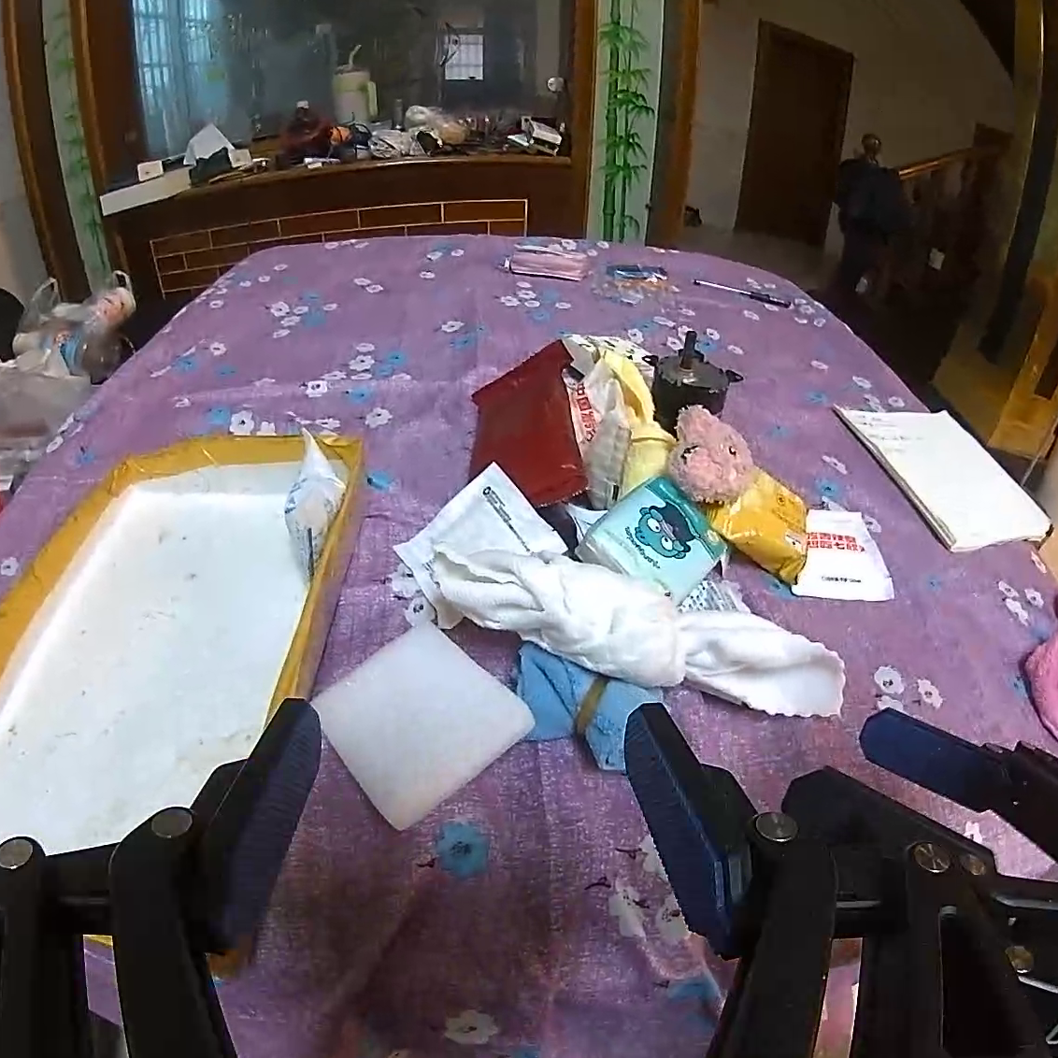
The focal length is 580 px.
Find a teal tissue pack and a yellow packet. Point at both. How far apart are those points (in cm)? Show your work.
Teal tissue pack: at (651, 533), depth ≈ 26.8 cm
Yellow packet: at (758, 518), depth ≈ 29.3 cm
Offset across the image ≈ 7.5 cm
Depth offset = 29.3 - 26.8 = 2.5 cm
Distance = sqrt(offset across the image^2 + depth offset^2) = sqrt(7.5^2 + 2.5^2) = 7.9 cm
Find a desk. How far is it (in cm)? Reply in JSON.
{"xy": [310, 335], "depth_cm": 52.4}
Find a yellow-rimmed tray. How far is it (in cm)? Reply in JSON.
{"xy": [328, 561], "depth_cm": 25.5}
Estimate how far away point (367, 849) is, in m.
0.20
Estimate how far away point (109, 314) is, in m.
0.98
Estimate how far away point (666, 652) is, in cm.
23.0
